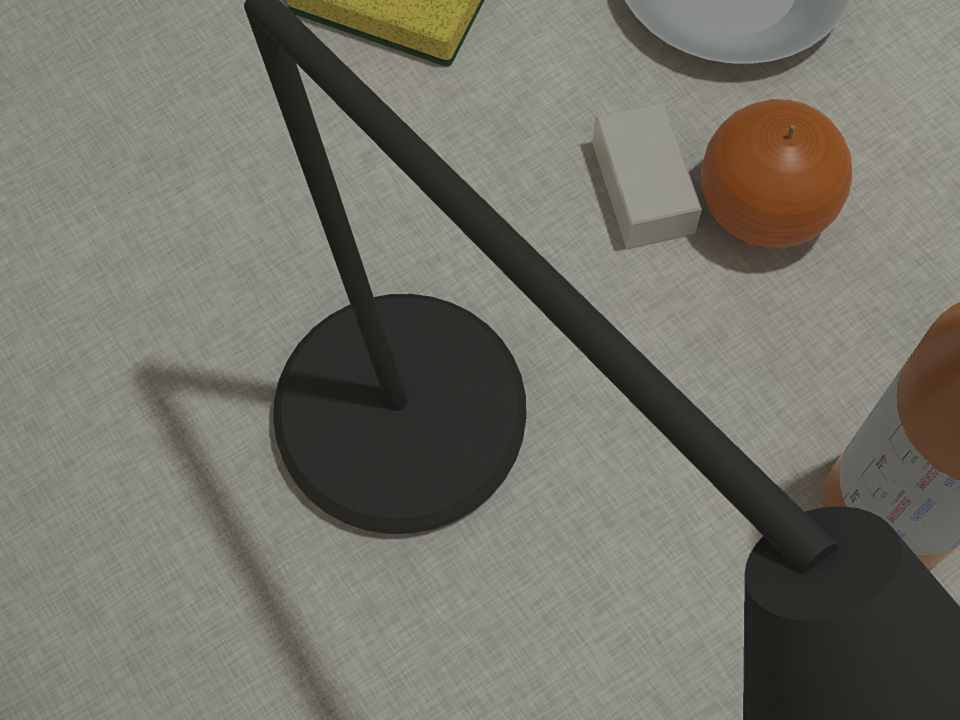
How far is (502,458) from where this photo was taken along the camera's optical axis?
2.444 ft

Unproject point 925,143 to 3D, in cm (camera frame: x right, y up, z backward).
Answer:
(27.1, 13.2, -84.2)

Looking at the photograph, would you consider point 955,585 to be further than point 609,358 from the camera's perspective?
Yes

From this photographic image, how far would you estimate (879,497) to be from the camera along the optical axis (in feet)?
2.18

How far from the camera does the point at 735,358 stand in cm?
78.7

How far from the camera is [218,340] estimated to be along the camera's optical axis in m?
0.79

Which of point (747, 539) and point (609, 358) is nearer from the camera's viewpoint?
point (609, 358)

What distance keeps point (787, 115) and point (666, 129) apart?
0.256 ft

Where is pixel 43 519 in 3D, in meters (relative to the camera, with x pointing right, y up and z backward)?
(-0.238, -0.087, -0.753)

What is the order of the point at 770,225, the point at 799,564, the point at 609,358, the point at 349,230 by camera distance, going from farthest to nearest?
the point at 770,225, the point at 349,230, the point at 609,358, the point at 799,564

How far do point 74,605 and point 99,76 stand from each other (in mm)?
336

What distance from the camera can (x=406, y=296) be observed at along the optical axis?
2.578ft

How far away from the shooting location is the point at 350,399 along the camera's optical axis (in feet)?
2.49

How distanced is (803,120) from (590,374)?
0.18 m

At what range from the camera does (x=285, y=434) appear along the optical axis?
2.466ft

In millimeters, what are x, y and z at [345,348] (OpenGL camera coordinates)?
(-75, 6, -772)

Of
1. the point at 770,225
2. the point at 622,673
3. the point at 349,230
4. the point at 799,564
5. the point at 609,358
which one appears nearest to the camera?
the point at 799,564

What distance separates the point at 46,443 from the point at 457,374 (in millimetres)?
232

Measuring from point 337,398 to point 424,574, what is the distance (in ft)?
0.35

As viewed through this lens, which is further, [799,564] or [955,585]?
[955,585]

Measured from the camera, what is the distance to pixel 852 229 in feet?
2.69

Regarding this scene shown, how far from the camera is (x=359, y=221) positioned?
0.82 metres

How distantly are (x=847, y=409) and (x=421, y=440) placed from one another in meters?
0.24
